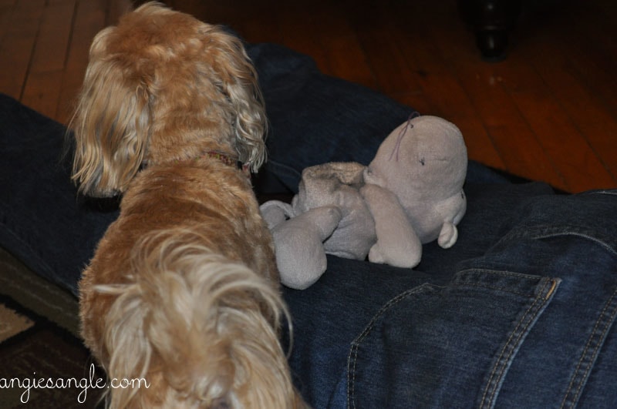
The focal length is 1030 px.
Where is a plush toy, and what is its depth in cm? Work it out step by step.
Location: (375, 204)
Opposite edges: (276, 253), (466, 158)
Size in pixels = sqrt((466 - 276)**2 + (253 - 158)**2) = 212 px
True size ~ 20.0 cm
Depth = focal length * true size / size in pixels = 1030 * 20.0 / 212 = 97.2 cm
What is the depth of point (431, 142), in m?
0.96
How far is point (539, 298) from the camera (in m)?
0.77
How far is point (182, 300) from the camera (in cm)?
69.4
